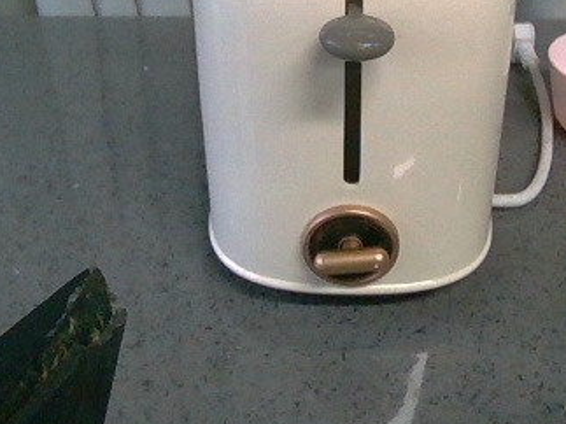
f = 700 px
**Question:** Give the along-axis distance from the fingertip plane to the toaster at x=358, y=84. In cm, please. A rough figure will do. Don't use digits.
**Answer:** Fourteen centimetres.

